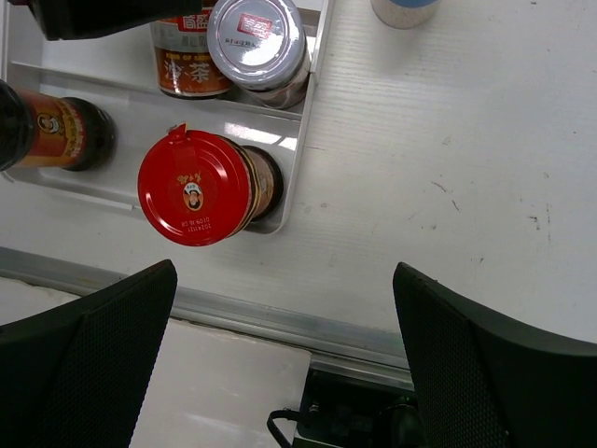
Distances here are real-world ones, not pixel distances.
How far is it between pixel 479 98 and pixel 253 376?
0.327 meters

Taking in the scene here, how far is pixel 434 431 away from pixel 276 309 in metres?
0.258

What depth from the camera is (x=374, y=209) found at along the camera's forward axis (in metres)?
0.329

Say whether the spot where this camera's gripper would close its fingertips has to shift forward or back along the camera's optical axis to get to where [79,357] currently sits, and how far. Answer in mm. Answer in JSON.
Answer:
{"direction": "back", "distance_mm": 65}

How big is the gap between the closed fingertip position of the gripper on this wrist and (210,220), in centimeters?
6.9

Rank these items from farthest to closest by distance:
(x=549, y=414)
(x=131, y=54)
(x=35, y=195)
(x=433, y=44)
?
(x=35, y=195) > (x=131, y=54) > (x=433, y=44) > (x=549, y=414)

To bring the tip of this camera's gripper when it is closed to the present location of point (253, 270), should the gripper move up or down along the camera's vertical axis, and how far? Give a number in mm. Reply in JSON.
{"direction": "down", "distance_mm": 22}

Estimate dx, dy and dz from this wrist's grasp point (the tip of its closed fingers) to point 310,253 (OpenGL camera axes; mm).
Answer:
(17, -6, -193)

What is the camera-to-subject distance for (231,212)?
7.84 inches

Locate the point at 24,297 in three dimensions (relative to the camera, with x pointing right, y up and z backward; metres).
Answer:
(-0.292, -0.072, -0.385)

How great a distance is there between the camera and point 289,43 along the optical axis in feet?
0.732

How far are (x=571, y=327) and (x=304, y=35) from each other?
0.329 meters

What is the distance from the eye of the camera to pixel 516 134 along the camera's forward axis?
0.304 metres

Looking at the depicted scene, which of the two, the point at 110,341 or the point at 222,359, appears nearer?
the point at 110,341

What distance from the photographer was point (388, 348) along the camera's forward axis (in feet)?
1.140

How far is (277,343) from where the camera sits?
35.8cm

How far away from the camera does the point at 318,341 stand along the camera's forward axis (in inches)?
14.00

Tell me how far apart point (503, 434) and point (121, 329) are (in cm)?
9.8

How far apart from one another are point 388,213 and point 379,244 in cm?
2.9

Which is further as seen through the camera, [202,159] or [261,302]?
[261,302]

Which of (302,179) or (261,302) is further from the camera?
(261,302)

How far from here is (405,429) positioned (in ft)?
0.984

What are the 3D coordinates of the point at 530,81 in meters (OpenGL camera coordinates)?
(0.190, 0.122, -0.297)

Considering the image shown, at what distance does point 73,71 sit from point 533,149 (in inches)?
16.51

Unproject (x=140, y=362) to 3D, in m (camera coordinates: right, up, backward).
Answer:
(-0.051, -0.043, -0.117)

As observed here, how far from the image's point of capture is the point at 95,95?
34.2cm

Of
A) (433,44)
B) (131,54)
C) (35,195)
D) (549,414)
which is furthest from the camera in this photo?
(35,195)
